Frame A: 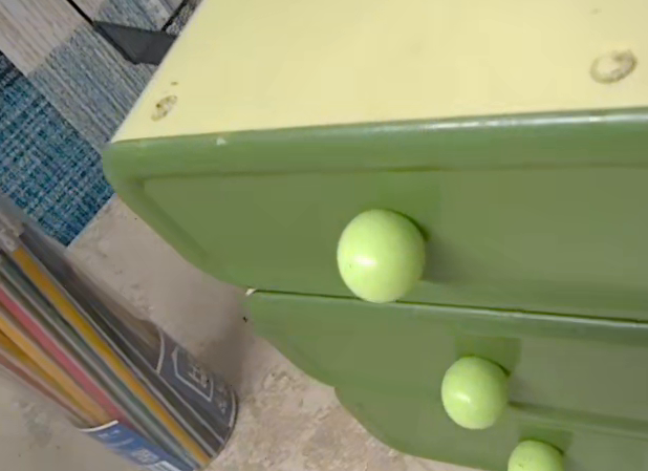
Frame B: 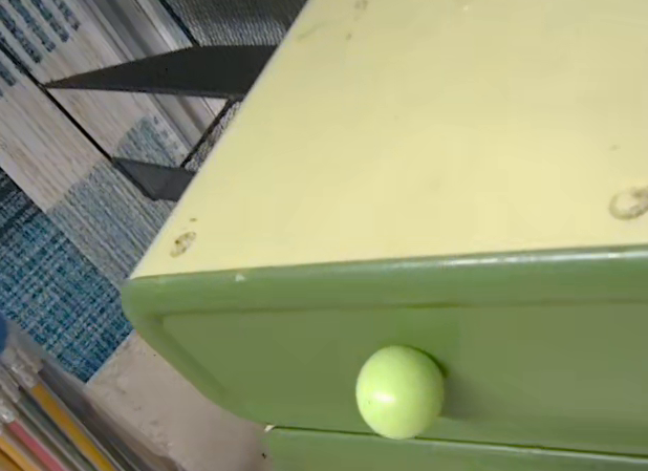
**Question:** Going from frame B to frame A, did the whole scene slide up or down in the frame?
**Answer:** up

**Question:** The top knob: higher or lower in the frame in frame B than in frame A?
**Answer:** lower

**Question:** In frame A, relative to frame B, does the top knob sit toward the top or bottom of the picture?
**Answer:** top

